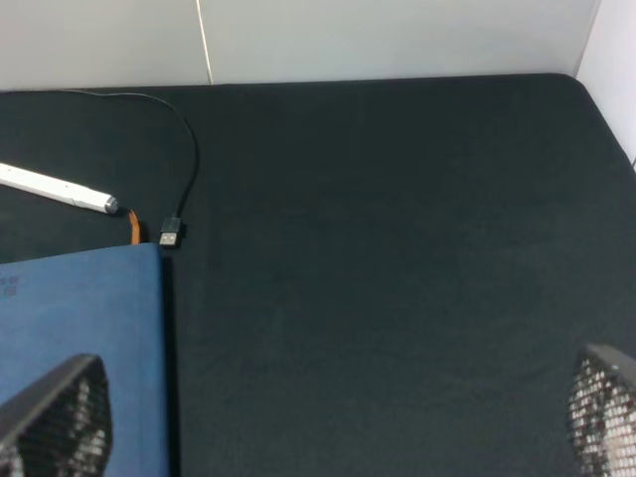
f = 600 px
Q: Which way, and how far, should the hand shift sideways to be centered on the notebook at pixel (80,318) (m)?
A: 0.156 meters left, more or less.
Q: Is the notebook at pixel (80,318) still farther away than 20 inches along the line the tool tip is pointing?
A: no
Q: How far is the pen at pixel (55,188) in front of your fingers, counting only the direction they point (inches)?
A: I'd say 15.0 inches.
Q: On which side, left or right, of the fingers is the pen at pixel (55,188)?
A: From what I can see, left.
